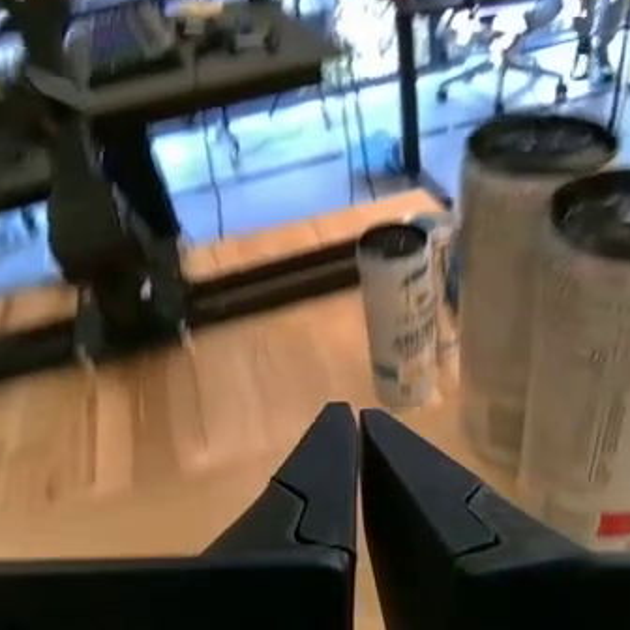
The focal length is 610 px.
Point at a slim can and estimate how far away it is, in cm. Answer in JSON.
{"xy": [394, 246], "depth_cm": 45.6}
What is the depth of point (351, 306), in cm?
66.4
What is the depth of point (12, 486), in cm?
53.2
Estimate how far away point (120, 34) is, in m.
1.097
